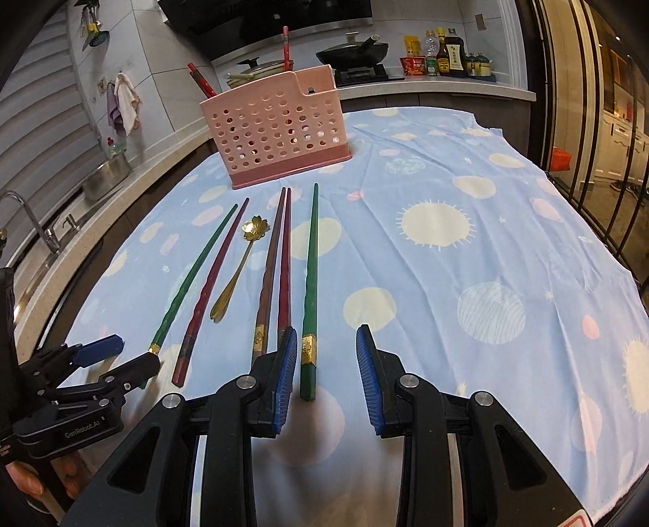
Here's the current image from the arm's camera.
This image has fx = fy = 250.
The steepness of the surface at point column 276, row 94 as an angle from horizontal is 87 degrees.
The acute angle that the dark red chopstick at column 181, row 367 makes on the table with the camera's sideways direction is 67 degrees.
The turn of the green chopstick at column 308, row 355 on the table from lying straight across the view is 88 degrees.
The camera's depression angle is 43 degrees.
